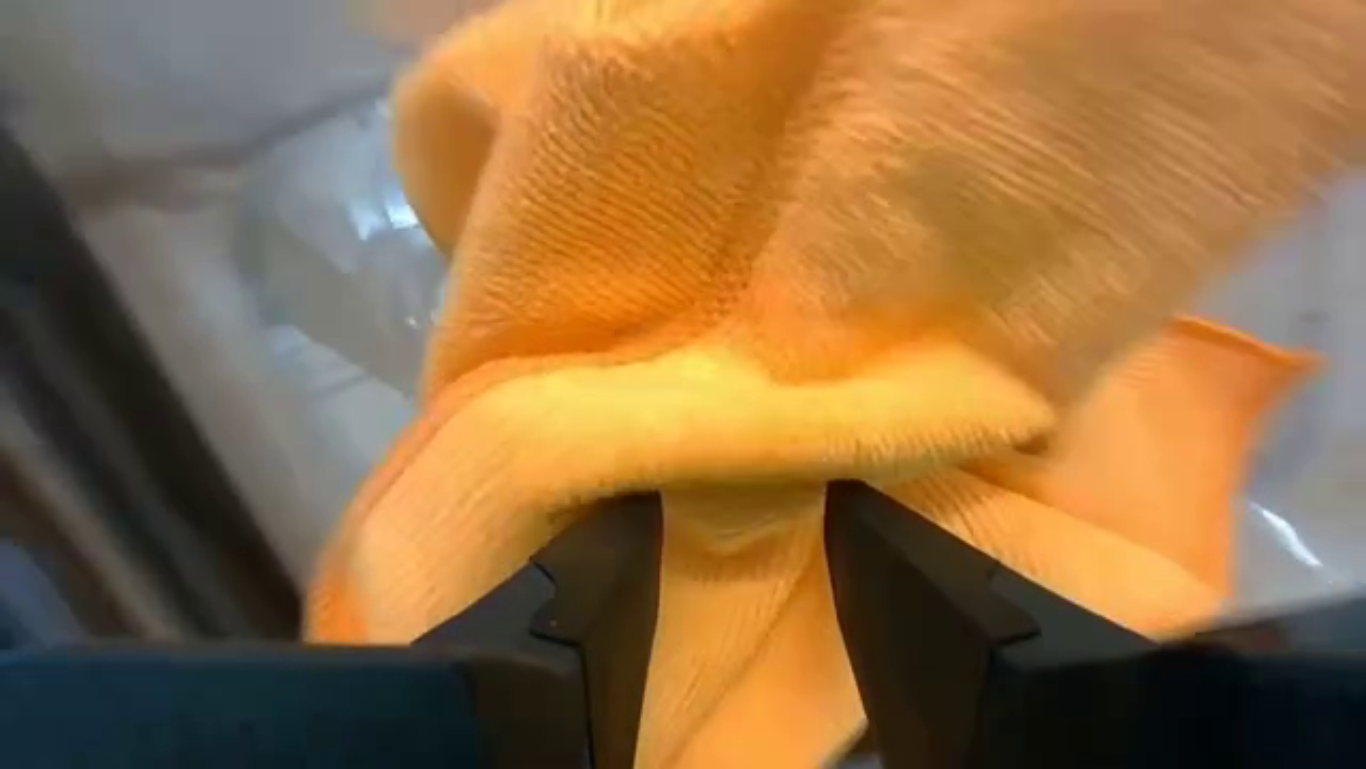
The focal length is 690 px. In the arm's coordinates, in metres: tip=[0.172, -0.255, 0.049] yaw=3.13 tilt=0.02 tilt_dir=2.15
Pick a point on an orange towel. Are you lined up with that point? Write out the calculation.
Orange towel: pixel (735, 436)
Spot straight below the gripper: (751, 510)
Error right in the picture ≈ -0.004 m
Error up in the picture ≈ 0.018 m
Picture right, in the arm's axes = (cos(yaw), sin(yaw)) = (cos(3.13), sin(3.13)) = (-1.000, 0.012)
Picture up, in the arm's axes = (-sin(yaw), cos(yaw)) = (-0.012, -1.000)
Move = error right * picture right + error up * picture up = -0.004 * (-1.000, 0.012) + 0.018 * (-0.012, -1.000) = (0.004, -0.018) m
Goal = tip + move = (0.172, -0.255) + (0.004, -0.018) = (0.176, -0.273) m
Distance to move = sqrt(0.004^2 + (-0.018)^2) = 0.018 m
Lined up (within 0.02 m)? 0.018 < 0.02, so yes
